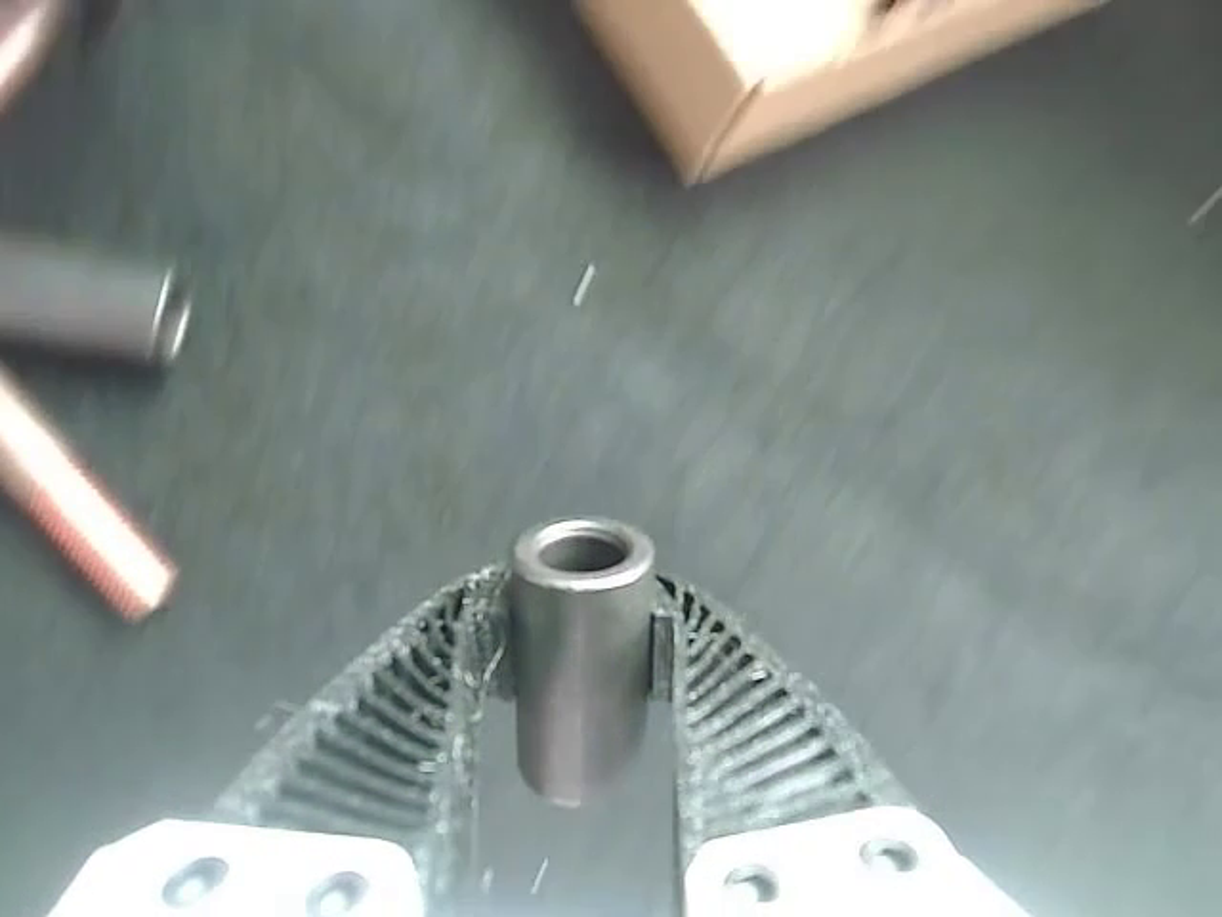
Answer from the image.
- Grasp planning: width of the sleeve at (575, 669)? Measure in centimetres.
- approx. 2.0 cm
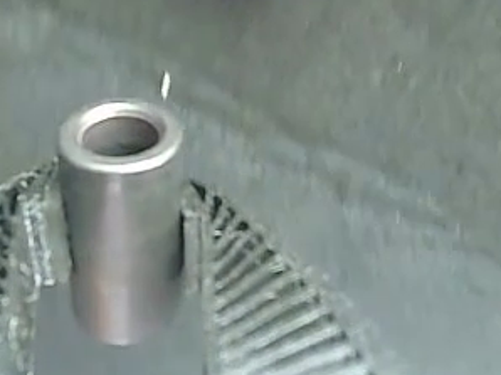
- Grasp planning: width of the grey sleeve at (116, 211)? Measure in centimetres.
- approx. 1.8 cm
